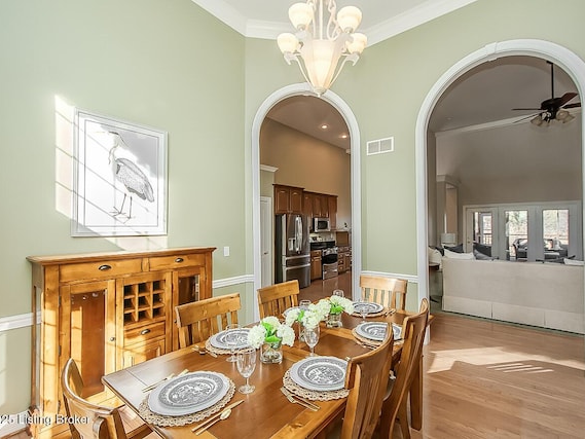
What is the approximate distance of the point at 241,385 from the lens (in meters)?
1.39

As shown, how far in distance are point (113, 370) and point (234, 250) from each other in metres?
1.76

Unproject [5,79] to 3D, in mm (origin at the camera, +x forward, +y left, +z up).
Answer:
(2190, 1964, 960)

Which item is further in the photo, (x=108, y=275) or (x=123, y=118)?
(x=123, y=118)

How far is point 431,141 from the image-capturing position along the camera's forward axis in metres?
7.81

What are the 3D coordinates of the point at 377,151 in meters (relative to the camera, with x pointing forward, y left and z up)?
(4.01, -1.14, 0.90)

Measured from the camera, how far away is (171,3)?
3193mm

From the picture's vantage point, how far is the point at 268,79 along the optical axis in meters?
3.95

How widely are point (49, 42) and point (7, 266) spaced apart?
1.68 m

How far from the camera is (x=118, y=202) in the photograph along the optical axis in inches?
108

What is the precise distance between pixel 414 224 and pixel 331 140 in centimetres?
568

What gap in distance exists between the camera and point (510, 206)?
945 cm

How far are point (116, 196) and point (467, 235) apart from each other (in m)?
10.8

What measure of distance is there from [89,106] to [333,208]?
7354mm

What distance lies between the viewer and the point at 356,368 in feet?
3.51

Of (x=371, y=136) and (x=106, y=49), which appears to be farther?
(x=371, y=136)

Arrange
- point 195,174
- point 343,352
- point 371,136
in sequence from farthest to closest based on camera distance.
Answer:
1. point 371,136
2. point 195,174
3. point 343,352

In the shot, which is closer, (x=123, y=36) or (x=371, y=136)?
(x=123, y=36)

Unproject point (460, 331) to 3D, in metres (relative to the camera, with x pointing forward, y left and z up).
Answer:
(4.03, -2.27, -1.51)

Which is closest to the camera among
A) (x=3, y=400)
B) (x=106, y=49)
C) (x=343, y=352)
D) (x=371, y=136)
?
(x=343, y=352)

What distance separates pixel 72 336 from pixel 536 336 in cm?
494

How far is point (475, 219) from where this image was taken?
10.3 metres

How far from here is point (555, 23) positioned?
2.86 m
